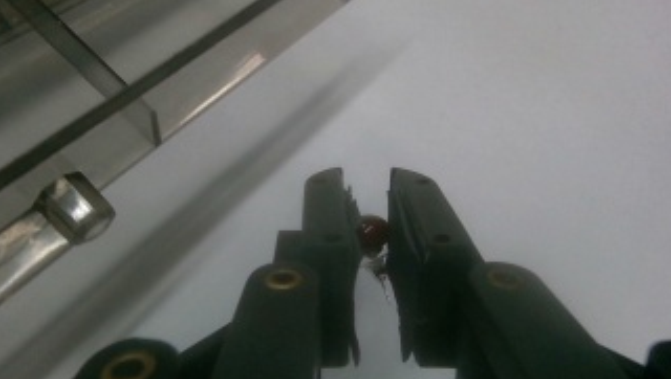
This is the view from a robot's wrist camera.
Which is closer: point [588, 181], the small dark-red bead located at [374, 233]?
The small dark-red bead located at [374, 233]
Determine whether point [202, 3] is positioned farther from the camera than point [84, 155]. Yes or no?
Yes
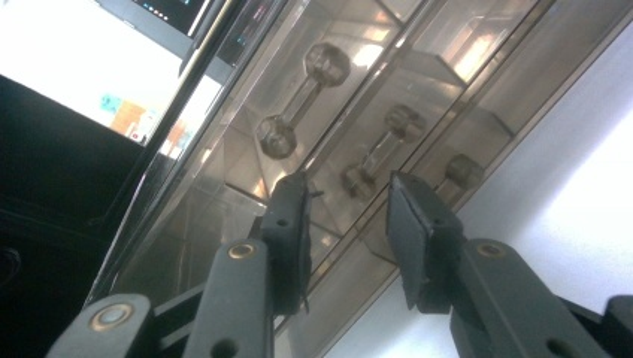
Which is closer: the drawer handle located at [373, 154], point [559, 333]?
Point [559, 333]
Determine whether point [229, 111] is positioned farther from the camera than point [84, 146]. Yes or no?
No
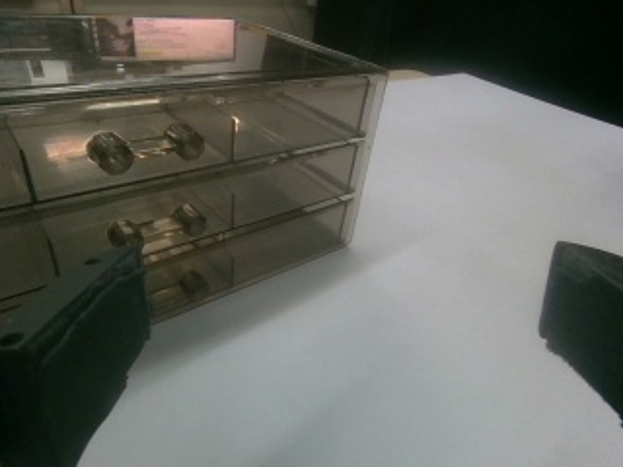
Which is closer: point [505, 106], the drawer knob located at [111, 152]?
The drawer knob located at [111, 152]
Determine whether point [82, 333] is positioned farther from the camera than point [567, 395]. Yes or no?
No
